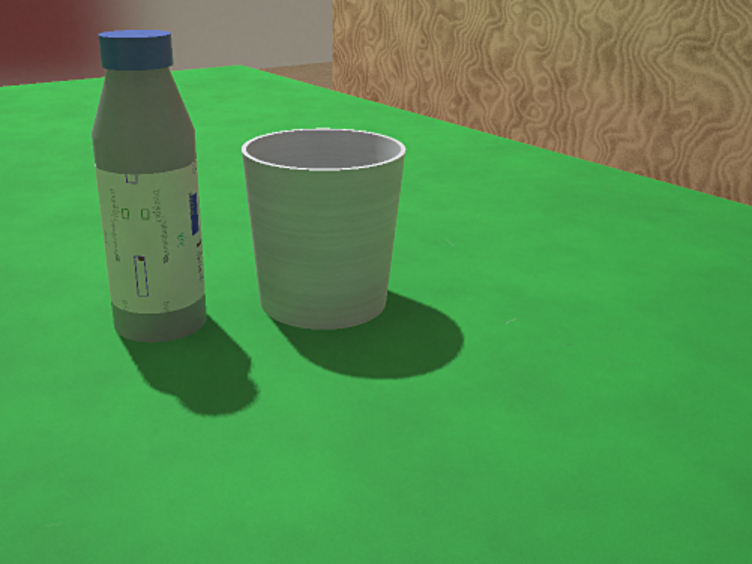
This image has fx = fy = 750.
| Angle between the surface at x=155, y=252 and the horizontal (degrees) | 90 |
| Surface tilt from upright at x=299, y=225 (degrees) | 5 |
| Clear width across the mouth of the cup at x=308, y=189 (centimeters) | 7 |
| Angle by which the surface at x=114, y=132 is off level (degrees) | 71 |
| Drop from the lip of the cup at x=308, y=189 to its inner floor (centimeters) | 7 |
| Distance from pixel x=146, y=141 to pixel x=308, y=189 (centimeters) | 7 |
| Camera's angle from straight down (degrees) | 65 |
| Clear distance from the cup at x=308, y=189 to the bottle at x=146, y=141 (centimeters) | 2 |
